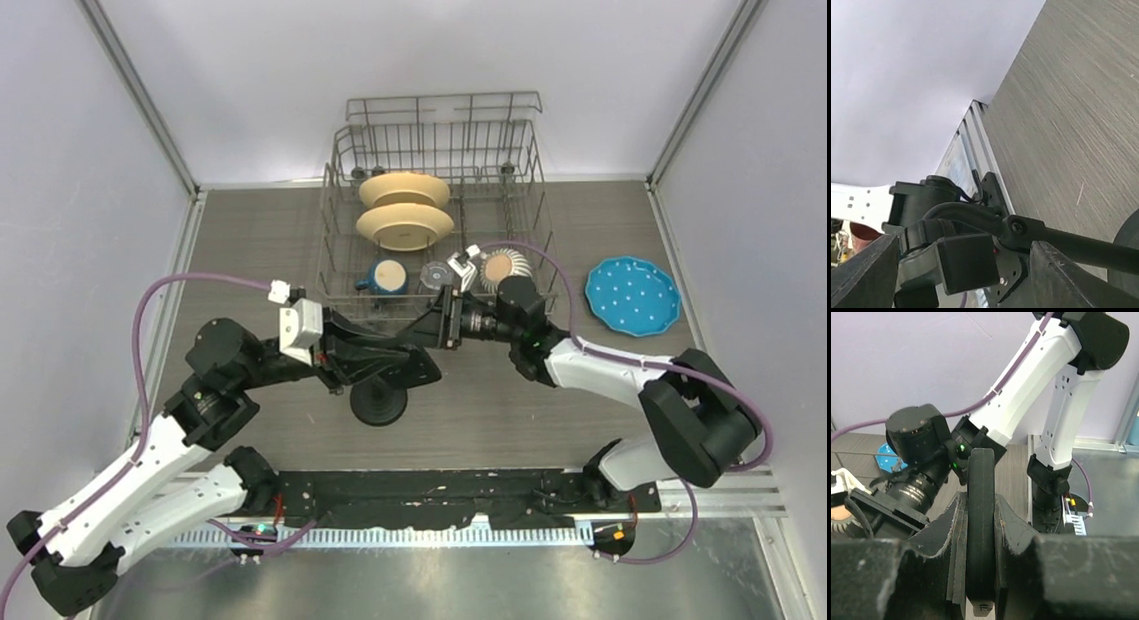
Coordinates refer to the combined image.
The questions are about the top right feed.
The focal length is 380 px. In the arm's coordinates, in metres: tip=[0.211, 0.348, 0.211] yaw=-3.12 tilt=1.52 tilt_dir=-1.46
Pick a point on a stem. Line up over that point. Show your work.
Stem: at (1094, 252)
Spot straight below the gripper: (962, 247)
Error right in the picture ~ -0.031 m, after correcting for the viewing angle (in raw pixels, the point is right of the landing spot)
Error up in the picture ~ 0.037 m
Picture right, in the arm's axes = (cos(yaw), sin(yaw)) = (cos(-3.12), sin(-3.12)) = (-1.000, -0.022)
Picture up, in the arm's axes = (-sin(yaw), cos(yaw)) = (0.022, -1.000)
Move = error right * picture right + error up * picture up = -0.031 * (-1.000, -0.022) + 0.037 * (0.022, -1.000) = (0.032, -0.036) m
New position = tip + move = (0.211, 0.348) + (0.032, -0.036) = (0.243, 0.312) m
Length of the move = sqrt(0.032**2 + (-0.036)**2) = 0.048 m
Lined up before moving (within 0.02 m)? 0.048 >= 0.02, so no
